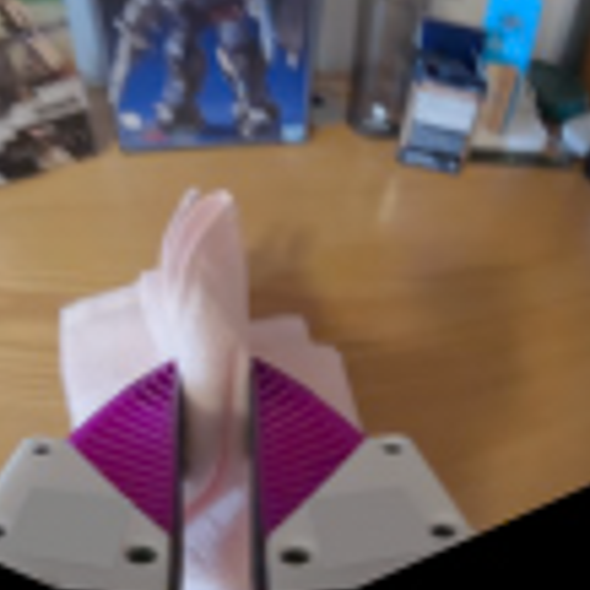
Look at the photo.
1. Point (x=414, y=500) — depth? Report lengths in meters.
0.090
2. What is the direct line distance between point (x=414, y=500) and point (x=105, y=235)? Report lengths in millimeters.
365
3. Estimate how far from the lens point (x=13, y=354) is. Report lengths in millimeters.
314
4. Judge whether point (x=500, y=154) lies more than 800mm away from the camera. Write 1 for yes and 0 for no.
0
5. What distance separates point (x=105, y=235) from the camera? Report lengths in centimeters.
38.8
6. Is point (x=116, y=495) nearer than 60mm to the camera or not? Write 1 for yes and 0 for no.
0
